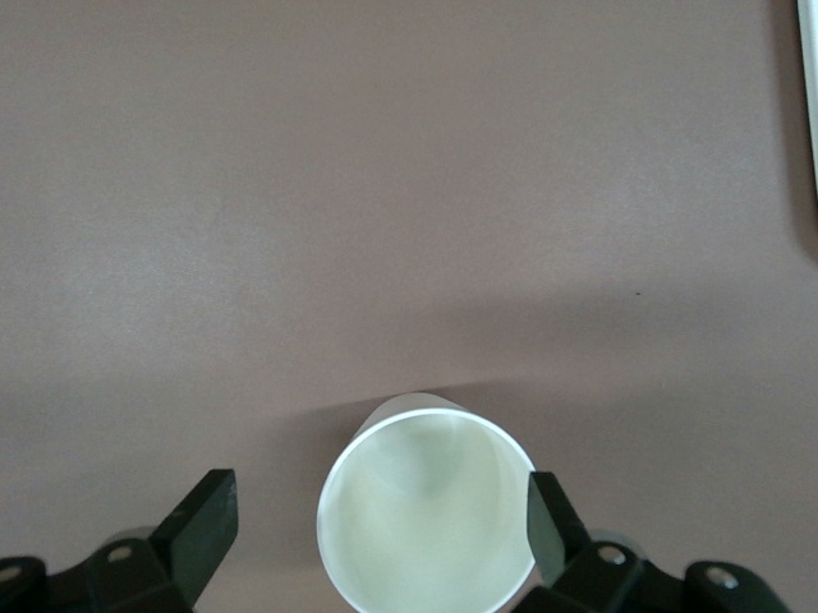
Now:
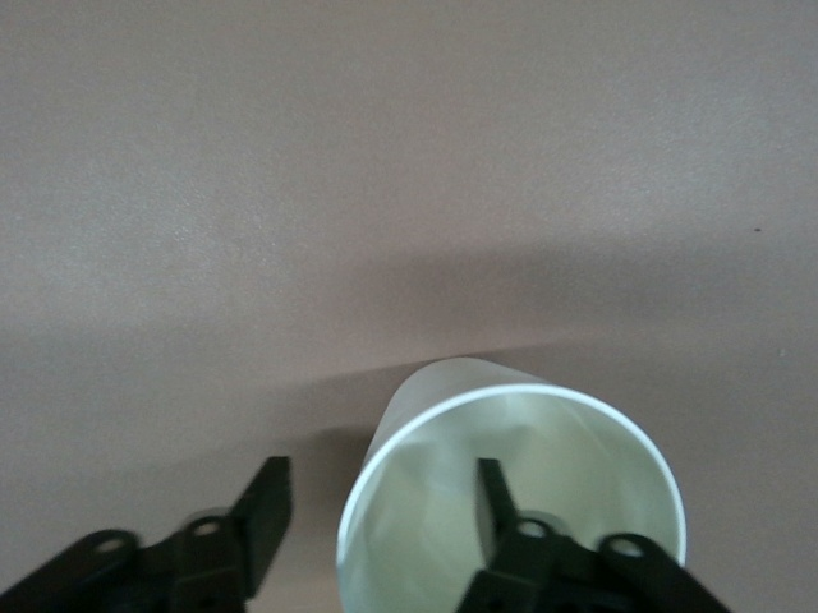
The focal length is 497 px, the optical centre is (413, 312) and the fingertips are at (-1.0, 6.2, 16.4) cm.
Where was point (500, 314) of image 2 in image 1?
[446, 359]
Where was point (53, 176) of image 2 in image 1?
[115, 262]
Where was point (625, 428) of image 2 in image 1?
[516, 452]
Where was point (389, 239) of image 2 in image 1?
[362, 304]
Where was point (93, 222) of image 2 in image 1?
[144, 295]
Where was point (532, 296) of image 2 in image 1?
[470, 345]
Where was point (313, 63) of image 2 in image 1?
[310, 177]
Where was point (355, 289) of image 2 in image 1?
[337, 342]
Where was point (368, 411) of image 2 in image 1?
[347, 434]
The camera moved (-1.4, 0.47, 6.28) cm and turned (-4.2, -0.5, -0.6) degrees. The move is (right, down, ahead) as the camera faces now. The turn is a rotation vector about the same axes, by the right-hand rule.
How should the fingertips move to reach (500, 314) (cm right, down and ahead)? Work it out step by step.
Match in image 1: (446, 359)
Lens distortion: small
Corrected for the turn = (446, 359) rotated by (4.2, 0.5, 0.6) degrees = (450, 323)
Disparity in x = 450 - 500 = -50 px
Pixels from centre = 450 - 413 = 37 px
Depth = (focal length × move right - pixels from centre × move ahead) / disparity = (497 × (-1.4) - 37 × 6.28) / (-50) = (-695.8 - 232.36) / (-50) = -928.16 / (-50) = 18.6 cm
Right of the camera = (x - centre x) × depth / focal length = (500 - 413) × 18.6 / 497 = 3.3 cm
Down from the camera = (y - centre y) × depth / focal length = (314 - 312) × 18.6 / 497 = 0.1 cm
From the fingertips = (right, down, depth) - fingertips = (3.3, 0.1, 18.6) - (-1.0, 6.2, 16.4) = (4.3, -6.1, 2.2) cm
Between the fingers? no
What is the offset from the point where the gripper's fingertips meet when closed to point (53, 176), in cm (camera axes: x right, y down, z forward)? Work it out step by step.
Match in image 1: (115, 262)
Lens distortion: small
Corrected for the turn = (115, 262) rotated by (4.2, 0.5, 0.6) degrees = (119, 222)
Disparity in x = 119 - 53 = 66 px
Pixels from centre = 119 - 413 = -294 px
Depth = (focal length × move right - pixels from centre × move ahead) / disparity = (497 × (-1.4) - (-294) × 6.28) / 66 = (-695.8 - (-1846.32)) / 66 = 1150.52 / 66 = 17.4 cm
Right of the camera ≈ -12.8 cm
Down from the camera ≈ -4.8 cm
From the fingertips = (right, down, depth) - fingertips = (-12.8, -4.8, 17.4) - (-1.0, 6.2, 16.4) = (-11.8, -11.0, 1.0) cm
Between the fingers? no
